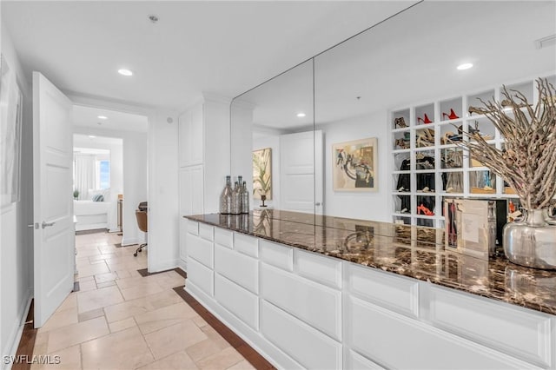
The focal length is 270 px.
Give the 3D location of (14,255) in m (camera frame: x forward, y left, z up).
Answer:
(2.11, 2.08, -0.56)

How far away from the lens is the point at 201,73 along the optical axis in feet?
8.74

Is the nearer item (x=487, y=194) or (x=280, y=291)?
(x=487, y=194)

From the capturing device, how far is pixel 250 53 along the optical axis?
7.43ft

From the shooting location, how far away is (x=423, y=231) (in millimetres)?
1643

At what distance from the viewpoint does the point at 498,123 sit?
1.18m

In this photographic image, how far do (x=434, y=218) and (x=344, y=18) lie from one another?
4.55 ft

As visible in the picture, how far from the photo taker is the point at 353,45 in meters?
1.98

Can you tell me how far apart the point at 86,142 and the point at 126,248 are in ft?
10.7

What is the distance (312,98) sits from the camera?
228 cm

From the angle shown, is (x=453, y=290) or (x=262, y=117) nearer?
(x=453, y=290)

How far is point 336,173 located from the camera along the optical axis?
1894 millimetres

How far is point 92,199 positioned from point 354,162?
884cm

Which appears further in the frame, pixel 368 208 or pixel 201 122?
pixel 201 122

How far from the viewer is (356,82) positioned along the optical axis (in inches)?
73.5

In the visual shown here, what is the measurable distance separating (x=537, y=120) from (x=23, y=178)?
4.14m

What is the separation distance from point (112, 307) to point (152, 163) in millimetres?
1883

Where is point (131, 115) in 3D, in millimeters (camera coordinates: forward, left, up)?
(3914, 2145, 1025)

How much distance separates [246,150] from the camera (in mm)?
3035

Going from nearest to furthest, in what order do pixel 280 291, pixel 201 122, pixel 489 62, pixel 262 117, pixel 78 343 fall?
pixel 489 62 → pixel 280 291 → pixel 78 343 → pixel 262 117 → pixel 201 122

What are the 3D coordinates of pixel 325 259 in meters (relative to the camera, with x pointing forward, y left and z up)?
(1.44, -0.25, -0.40)

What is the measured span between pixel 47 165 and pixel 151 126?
59.4 inches

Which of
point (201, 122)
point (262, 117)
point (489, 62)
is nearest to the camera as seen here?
point (489, 62)
